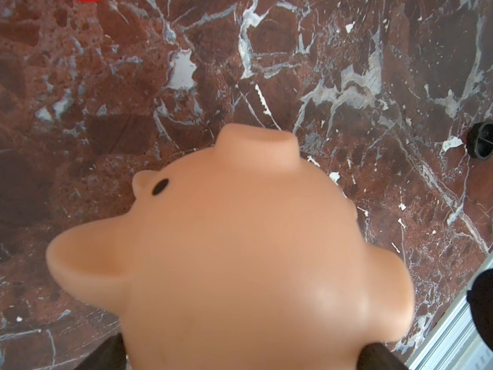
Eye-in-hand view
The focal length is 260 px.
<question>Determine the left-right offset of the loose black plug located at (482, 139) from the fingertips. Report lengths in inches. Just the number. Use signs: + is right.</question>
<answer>9.0</answer>
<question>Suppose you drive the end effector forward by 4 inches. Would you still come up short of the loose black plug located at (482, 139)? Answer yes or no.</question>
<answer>yes</answer>
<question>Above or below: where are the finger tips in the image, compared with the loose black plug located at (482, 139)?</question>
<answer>below</answer>
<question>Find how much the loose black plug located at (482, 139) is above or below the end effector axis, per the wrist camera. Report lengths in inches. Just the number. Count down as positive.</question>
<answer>-1.2</answer>
